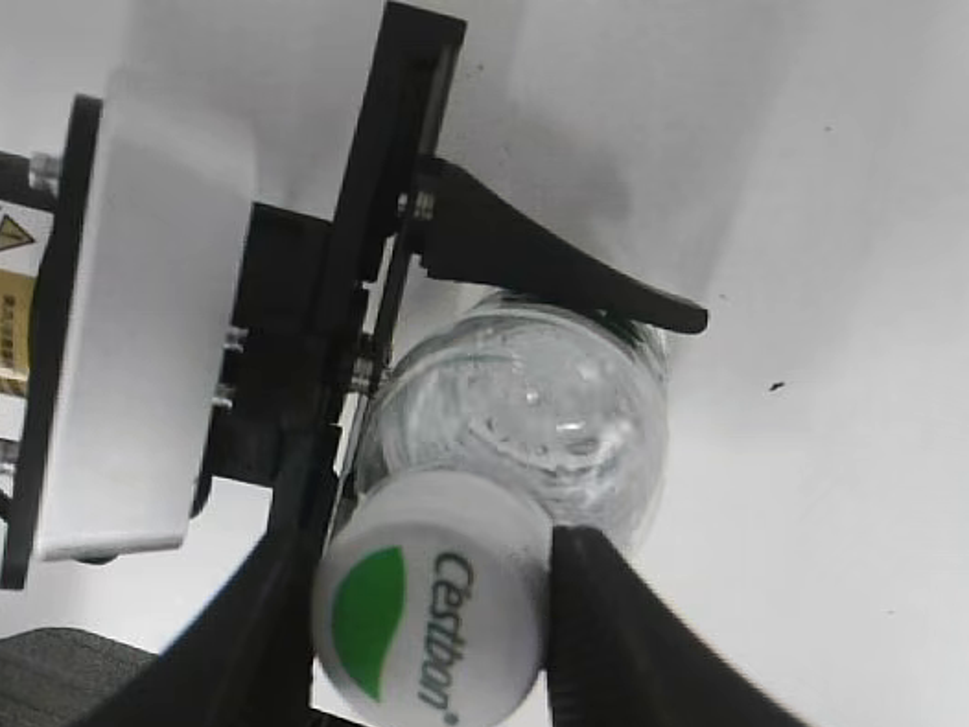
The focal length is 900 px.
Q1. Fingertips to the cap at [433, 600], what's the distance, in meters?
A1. 0.015 m

